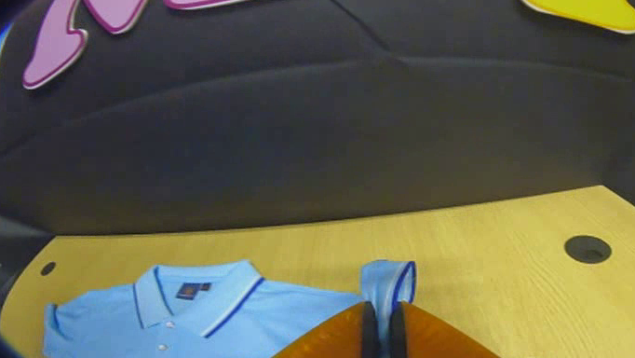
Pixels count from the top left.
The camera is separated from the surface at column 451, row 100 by 25.3 centimetres.
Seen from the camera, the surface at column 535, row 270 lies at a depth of 18.3 centimetres.
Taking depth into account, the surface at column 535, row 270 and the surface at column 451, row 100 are 20.9 centimetres apart.
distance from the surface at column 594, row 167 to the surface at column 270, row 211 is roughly 49.4 centimetres
